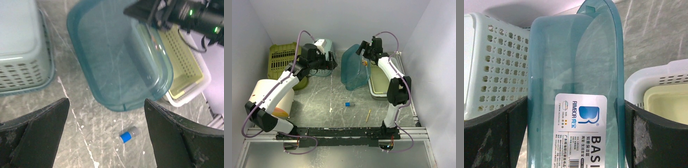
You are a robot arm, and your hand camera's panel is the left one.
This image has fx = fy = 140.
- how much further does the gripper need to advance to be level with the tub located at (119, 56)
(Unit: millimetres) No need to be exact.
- 351 millimetres
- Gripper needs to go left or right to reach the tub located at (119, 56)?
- Right
